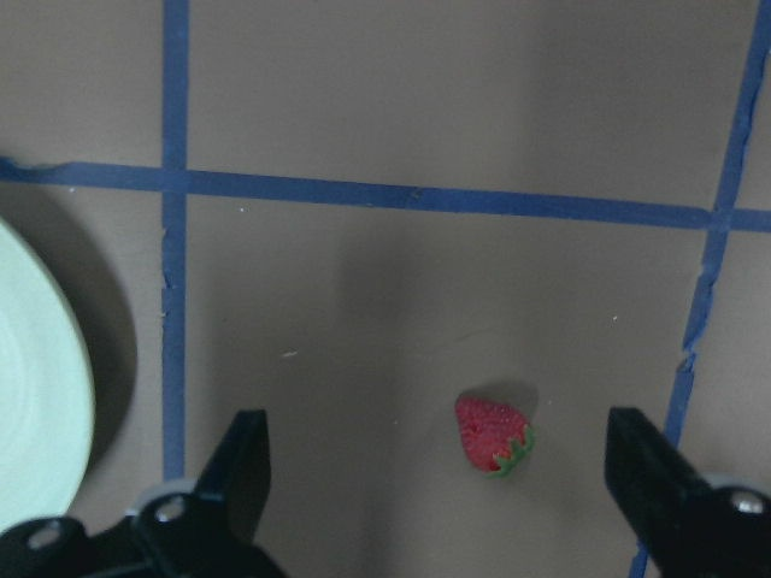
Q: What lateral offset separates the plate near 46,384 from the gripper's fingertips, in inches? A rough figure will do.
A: Estimate: 6 inches to the left.
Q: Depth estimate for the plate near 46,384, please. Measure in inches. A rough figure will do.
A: 9 inches or so.
